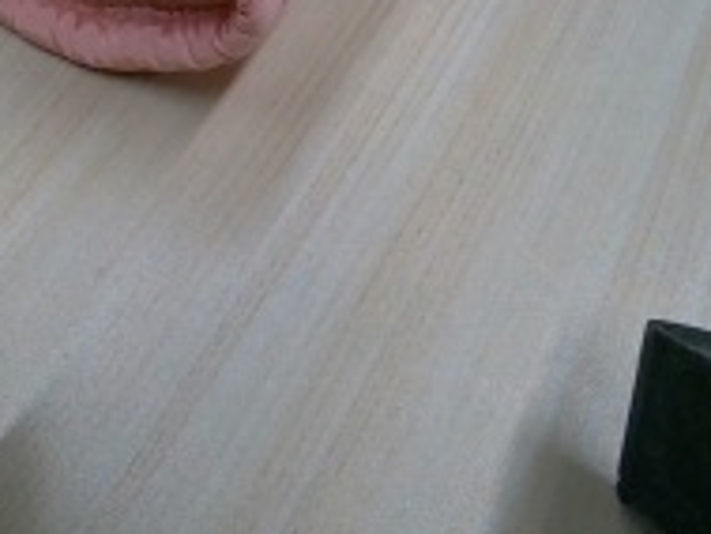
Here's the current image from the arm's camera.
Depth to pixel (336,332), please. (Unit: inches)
Depth: 4.5 inches.

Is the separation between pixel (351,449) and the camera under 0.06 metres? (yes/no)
No

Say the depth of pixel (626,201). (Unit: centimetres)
Somewhere near 13.3 centimetres.

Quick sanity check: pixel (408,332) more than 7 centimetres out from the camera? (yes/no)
Yes

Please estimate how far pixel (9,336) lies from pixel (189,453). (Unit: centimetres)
Just about 3.0 centimetres.

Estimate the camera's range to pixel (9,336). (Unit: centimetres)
Roughly 10.7 centimetres from the viewpoint.

